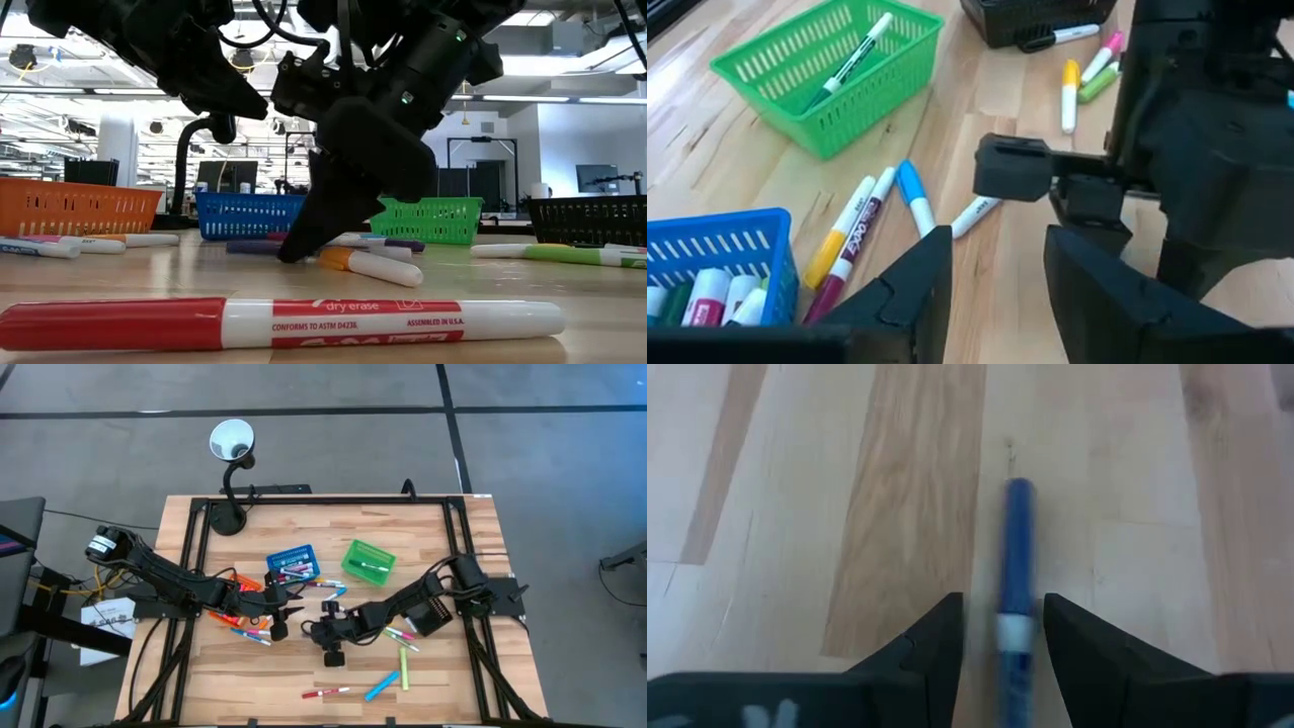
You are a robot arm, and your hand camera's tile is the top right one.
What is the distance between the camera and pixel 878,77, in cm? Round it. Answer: 30cm, roughly.
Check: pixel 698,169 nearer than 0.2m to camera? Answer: No.
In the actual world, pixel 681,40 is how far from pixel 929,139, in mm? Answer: Just about 320mm.
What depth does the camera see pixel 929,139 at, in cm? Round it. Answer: It's 32cm away.
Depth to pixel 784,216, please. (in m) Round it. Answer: 0.21m, roughly.
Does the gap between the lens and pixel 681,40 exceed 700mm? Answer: No.
